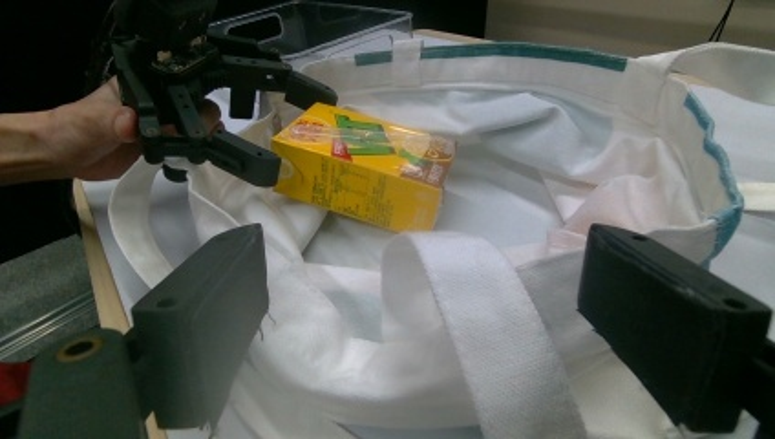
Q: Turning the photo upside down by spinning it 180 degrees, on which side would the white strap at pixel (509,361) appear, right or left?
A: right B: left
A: B
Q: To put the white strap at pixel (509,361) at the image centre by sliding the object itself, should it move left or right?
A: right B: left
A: B
